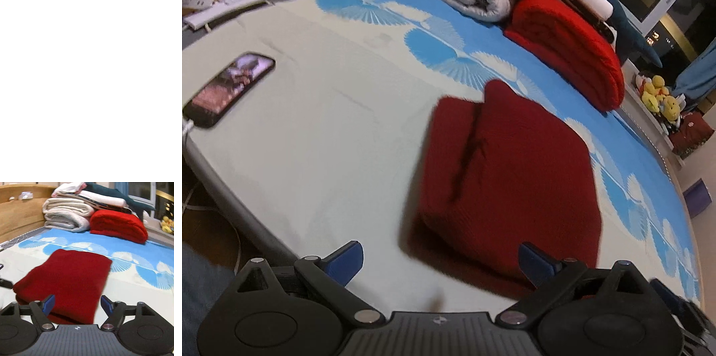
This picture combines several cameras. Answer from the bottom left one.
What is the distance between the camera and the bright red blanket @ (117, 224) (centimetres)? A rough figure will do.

around 81 centimetres

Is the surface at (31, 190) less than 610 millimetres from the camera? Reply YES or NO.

NO

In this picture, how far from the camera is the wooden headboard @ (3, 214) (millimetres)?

around 594 millimetres

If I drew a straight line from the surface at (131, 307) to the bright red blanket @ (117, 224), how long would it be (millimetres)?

around 867 millimetres

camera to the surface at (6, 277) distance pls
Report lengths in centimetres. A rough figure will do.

around 36 centimetres

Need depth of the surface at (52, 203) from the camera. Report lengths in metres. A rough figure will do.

around 0.95 metres

